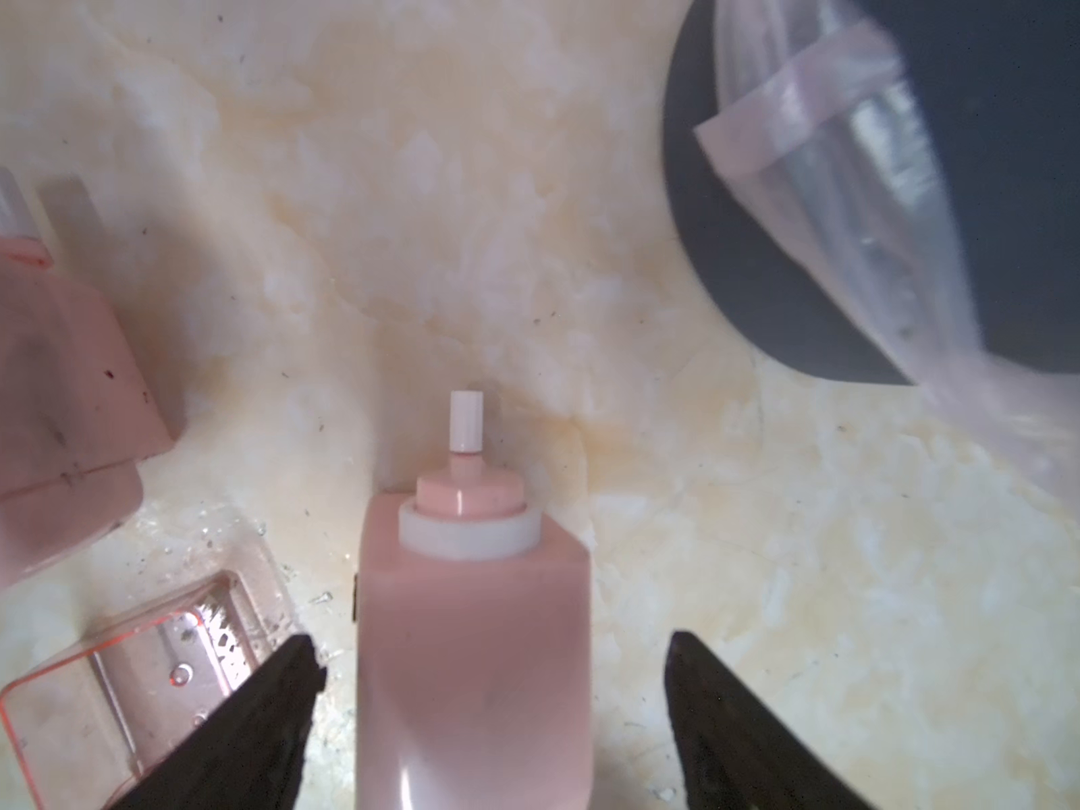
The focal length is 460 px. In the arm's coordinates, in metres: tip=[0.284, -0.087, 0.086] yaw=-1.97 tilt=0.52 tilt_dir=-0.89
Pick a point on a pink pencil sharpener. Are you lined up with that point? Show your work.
Pink pencil sharpener: at (476, 632)
Spot straight below the gripper: (488, 657)
Gap right in the picture ≈ -0.003 m
Gap up in the picture ≈ 0.005 m
Picture right, in the arm's axes = (cos(yaw), sin(yaw)) = (cos(-1.97), sin(-1.97)) = (-0.389, -0.921)
Picture up, in the arm's axes = (-sin(yaw), cos(yaw)) = (0.921, -0.389)
Move = gap right × picture right + gap up × picture up = -0.003 × (-0.389, -0.921) + 0.005 × (0.921, -0.389) = (0.006, 0.001) m
Target = tip + move = (0.284, -0.087) + (0.006, 0.001) = (0.290, -0.086) m
Distance to move = √(0.006² + 0.001²) = 0.006 m
Lined up (within 0.02 m)? 0.006 < 0.02, so yes
